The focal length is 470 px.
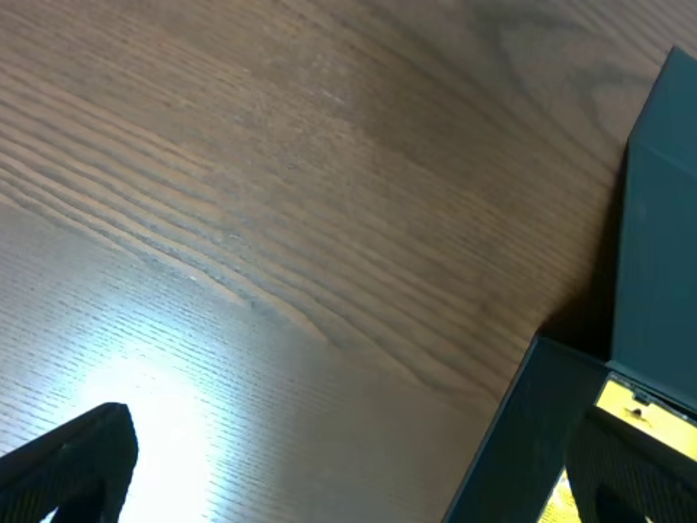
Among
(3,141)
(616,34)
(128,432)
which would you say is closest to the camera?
(128,432)

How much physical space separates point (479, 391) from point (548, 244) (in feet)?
0.400

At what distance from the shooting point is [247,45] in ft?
1.020

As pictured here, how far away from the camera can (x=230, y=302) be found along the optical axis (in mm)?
325

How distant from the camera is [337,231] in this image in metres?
0.330

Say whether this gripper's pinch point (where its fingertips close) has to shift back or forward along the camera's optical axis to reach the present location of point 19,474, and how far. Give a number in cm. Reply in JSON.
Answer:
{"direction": "back", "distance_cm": 3.1}

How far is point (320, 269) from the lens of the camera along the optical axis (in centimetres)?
33.1

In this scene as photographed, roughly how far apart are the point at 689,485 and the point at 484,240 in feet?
0.958

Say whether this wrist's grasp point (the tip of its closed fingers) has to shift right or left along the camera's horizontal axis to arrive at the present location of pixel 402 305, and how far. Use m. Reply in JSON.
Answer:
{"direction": "right", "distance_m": 0.040}

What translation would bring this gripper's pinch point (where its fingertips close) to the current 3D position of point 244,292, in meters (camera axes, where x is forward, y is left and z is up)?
(0.230, 0.071, 0.012)

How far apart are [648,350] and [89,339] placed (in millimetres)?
359

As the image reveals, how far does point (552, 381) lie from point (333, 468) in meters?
0.168

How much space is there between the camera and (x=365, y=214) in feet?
1.089

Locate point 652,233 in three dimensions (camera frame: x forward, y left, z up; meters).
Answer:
(0.330, -0.214, 0.020)

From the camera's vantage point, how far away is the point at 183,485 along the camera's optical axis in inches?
13.05

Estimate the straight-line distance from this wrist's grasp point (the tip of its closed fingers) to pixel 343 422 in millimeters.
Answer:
262

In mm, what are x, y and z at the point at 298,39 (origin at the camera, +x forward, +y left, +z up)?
(315, 34, 148)

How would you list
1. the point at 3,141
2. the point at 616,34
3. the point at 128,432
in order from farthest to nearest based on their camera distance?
the point at 616,34
the point at 3,141
the point at 128,432

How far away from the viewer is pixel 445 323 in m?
0.348

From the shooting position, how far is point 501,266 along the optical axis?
0.350m

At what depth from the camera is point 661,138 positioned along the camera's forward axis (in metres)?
0.359

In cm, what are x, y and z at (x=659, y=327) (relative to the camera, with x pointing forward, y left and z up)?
(29.9, -19.9, -4.2)

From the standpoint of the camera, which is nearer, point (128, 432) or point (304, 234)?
point (128, 432)

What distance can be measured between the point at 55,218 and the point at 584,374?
354mm

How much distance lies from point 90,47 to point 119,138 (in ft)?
0.194

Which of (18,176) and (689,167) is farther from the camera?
(689,167)
